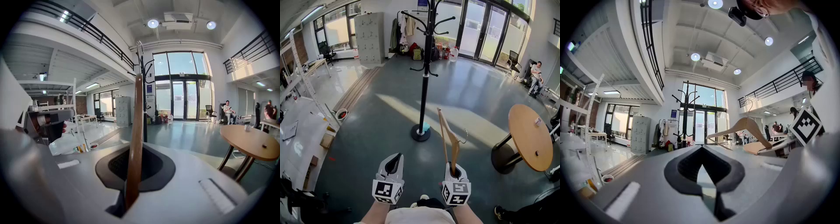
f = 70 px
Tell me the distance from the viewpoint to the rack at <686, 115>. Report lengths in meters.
0.79 m
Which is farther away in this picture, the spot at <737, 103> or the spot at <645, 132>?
the spot at <737, 103>
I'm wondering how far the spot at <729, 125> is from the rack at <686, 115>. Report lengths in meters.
4.13 m
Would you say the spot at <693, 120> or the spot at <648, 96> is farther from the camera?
the spot at <693, 120>
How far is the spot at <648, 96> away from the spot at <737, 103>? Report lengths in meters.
5.97 m
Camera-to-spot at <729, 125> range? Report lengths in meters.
4.20 m
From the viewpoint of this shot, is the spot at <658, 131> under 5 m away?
yes
